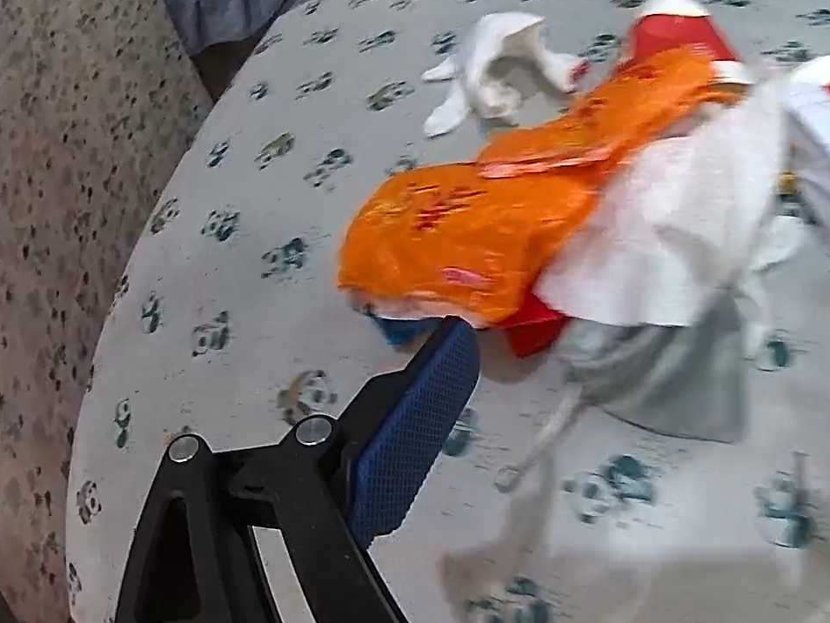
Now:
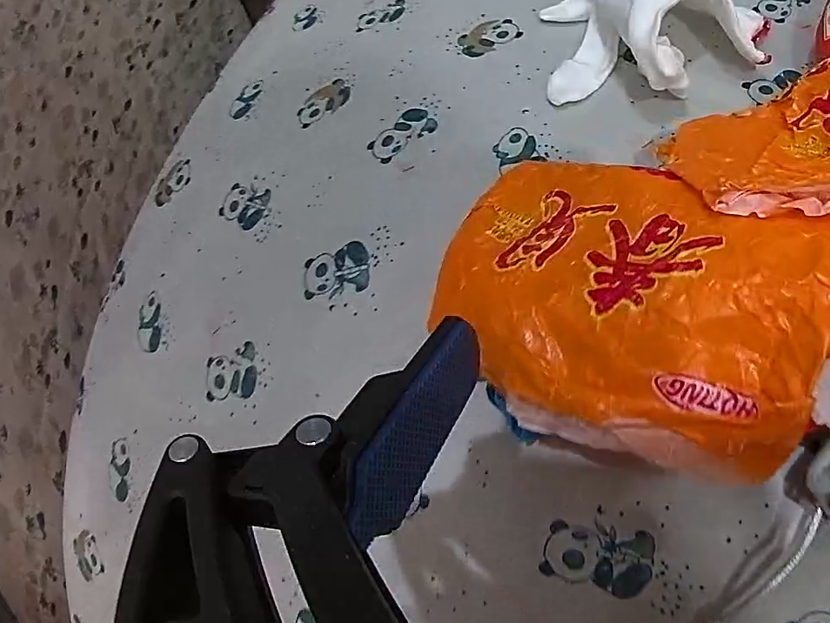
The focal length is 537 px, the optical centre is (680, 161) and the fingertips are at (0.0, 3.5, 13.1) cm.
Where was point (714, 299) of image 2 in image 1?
[470, 221]
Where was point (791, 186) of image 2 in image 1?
[528, 157]
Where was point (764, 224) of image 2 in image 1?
[511, 180]
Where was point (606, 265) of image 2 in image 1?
[425, 213]
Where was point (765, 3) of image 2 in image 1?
[589, 49]
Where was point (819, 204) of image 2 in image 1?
[543, 165]
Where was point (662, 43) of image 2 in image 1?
[488, 86]
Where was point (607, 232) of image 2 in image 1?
[430, 198]
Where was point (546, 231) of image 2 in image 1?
[400, 204]
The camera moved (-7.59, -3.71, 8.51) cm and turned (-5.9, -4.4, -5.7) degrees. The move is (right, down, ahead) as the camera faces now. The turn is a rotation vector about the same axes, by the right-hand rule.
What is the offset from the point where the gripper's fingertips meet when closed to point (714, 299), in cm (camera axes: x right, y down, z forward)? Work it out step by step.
Same point in image 1: (470, 221)
Lens distortion: too large to triangulate
Depth ~ 12.2 cm
Right of the camera = (x - centre x) * depth / focal length = (714 - 680) * 12.2 / 537 = 0.8 cm
Down from the camera = (y - centre y) * depth / focal length = (299 - 161) * 12.2 / 537 = 3.1 cm
From the fingertips = (right, down, depth) - fingertips = (0.8, 3.1, 12.2) - (0.0, 3.5, 13.1) = (0.8, -0.4, -0.9) cm
Would closing now pinch that exact spot? yes
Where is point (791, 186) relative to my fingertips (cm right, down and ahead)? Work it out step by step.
Same point in image 1: (528, 157)
Lens distortion: small
With the camera's turn undone = (528, 157) rotated by (5.9, 4.4, 5.7) degrees = (575, 89)
Shift in x = 575 - 791 = -216 px
Pixels from centre = 575 - 680 = -105 px
Depth = (focal length * move right - pixels from centre * move ahead) / shift = (537 * (-7.59) - (-105) * 8.51) / (-216) = (-4075.83 - (-893.55)) / (-216) = -3182.28 / (-216) = 14.7 cm
Right of the camera = (x - centre x) * depth / focal length = (791 - 680) * 14.7 / 537 = 3.0 cm
Down from the camera = (y - centre y) * depth / focal length = (186 - 161) * 14.7 / 537 = 0.7 cm
From the fingertips = (right, down, depth) - fingertips = (3.0, 0.7, 14.7) - (0.0, 3.5, 13.1) = (3.0, -2.8, 1.6) cm
Would closing now pinch that exact spot? no
